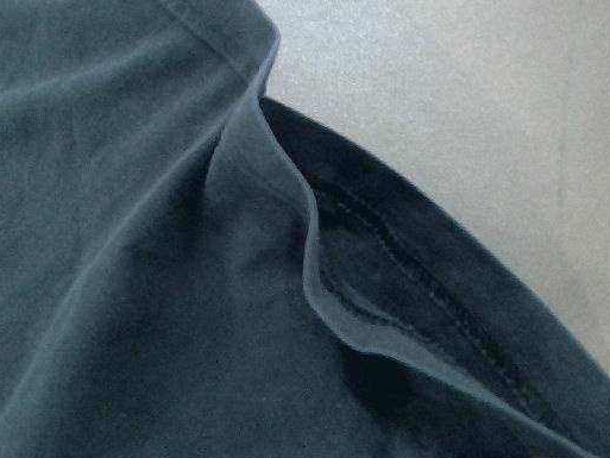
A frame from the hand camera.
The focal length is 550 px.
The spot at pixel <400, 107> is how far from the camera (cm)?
18.3
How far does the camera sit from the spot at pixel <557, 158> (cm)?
16.6
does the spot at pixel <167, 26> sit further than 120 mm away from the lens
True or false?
true
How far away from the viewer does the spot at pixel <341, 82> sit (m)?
0.192
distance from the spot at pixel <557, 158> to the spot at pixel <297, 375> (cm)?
10.1
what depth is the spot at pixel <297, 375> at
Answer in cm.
16.9
